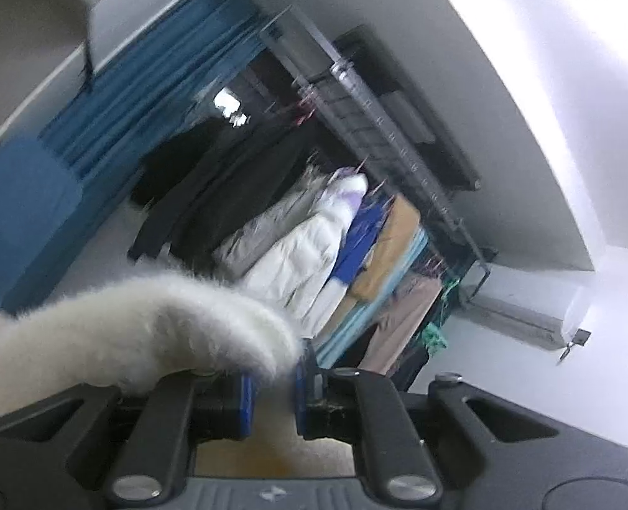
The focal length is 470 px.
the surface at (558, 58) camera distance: 73.7 in.
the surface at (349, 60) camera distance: 91.0 in.
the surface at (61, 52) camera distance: 55.4 in.
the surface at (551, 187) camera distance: 91.5 in.
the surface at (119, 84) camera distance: 89.0 in.
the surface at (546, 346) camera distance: 92.9 in.
